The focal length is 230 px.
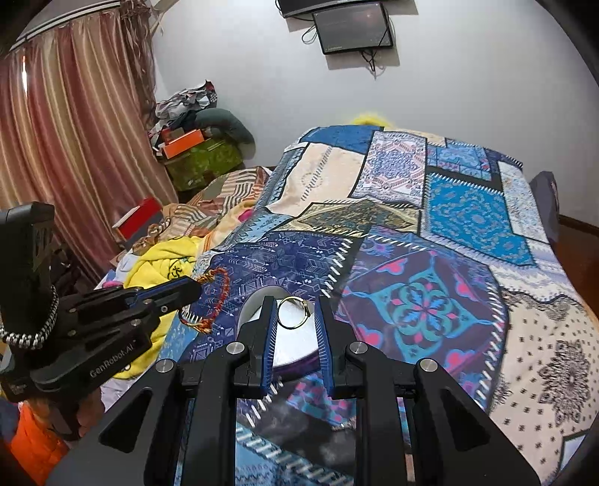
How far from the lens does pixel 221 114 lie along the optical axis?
52.69 inches

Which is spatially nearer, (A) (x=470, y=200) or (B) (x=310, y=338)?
(B) (x=310, y=338)

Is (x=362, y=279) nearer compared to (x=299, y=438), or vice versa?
(x=299, y=438)

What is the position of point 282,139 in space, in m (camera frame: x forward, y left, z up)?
(1.504, 0.068, 0.762)

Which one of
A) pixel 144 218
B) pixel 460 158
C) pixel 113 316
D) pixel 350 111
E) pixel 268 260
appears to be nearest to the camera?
pixel 113 316

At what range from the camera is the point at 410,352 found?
178 mm

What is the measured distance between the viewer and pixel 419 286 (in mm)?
216

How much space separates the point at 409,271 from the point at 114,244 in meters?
1.829

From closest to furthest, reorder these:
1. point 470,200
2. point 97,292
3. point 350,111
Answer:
point 97,292 → point 470,200 → point 350,111

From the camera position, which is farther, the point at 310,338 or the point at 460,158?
the point at 460,158

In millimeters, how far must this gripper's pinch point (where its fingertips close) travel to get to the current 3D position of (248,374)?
63

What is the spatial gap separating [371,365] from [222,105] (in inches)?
74.50

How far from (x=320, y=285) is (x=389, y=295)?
8.0cm

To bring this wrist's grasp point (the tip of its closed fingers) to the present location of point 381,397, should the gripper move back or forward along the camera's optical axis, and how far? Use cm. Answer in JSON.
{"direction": "back", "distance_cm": 7.9}

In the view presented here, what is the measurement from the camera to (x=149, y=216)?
105.6cm

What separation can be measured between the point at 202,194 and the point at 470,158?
1143mm

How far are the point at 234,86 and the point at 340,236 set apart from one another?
160.8 cm

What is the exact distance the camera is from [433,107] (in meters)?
0.912

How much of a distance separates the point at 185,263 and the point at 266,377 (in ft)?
1.569

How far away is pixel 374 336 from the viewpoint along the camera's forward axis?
0.201 metres

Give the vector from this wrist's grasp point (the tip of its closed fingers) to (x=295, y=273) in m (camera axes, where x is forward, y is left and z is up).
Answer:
(0.154, -0.003, 0.004)

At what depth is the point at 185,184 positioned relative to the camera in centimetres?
155.5

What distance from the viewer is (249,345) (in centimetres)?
8.1

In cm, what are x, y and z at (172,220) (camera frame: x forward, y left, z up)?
(87.3, 50.3, 11.2)

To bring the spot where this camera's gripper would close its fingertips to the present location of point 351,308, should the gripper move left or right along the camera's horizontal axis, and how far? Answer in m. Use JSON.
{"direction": "right", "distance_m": 0.060}

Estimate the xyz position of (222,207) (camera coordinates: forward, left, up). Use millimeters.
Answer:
(944, 294, 171)

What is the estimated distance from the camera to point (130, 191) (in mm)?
1420
